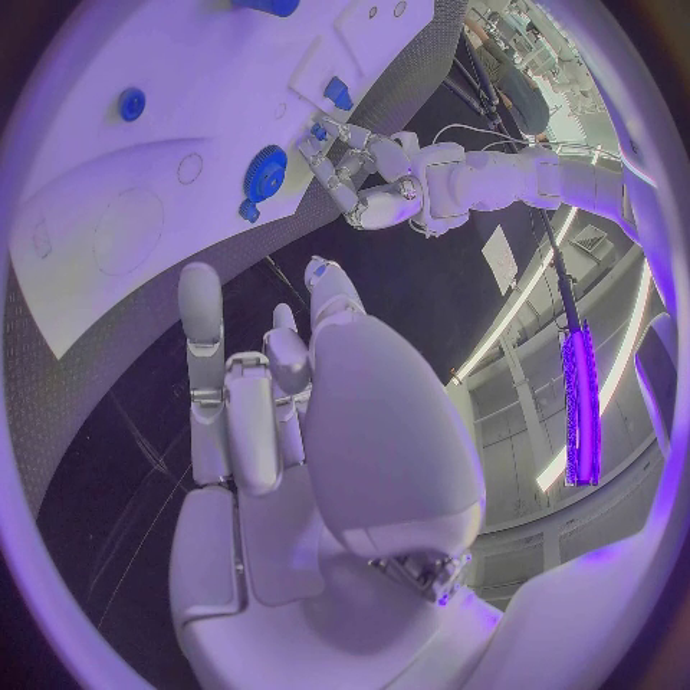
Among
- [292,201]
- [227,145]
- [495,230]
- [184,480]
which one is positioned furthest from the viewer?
[495,230]

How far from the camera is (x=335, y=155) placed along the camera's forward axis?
30.9cm

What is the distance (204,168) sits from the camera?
4.54 inches

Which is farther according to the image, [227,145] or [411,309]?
[411,309]

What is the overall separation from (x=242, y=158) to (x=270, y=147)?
0.037 m

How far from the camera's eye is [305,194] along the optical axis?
1.102 feet

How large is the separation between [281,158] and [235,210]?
0.072 meters

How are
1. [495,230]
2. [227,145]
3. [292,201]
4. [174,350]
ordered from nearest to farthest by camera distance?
1. [227,145]
2. [292,201]
3. [174,350]
4. [495,230]

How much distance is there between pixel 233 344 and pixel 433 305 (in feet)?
3.473

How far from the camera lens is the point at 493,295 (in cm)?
101.1

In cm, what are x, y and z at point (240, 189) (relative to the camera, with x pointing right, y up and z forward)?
(-10.9, 13.9, 17.5)

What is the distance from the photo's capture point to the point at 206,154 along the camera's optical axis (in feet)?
0.348

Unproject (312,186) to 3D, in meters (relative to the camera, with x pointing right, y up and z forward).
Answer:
(-0.051, 0.251, 0.336)

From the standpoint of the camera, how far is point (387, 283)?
1.030 meters

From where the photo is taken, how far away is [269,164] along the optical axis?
0.168 metres

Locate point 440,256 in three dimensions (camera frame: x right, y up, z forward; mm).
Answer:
(589, 405, 989)

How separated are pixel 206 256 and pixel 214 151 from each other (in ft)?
0.387

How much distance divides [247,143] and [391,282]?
3.204 ft

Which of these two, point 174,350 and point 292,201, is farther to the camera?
point 174,350

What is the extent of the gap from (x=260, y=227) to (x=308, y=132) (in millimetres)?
144

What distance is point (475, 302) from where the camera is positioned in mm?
1030

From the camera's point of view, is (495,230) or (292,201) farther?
(495,230)

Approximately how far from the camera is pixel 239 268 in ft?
1.013
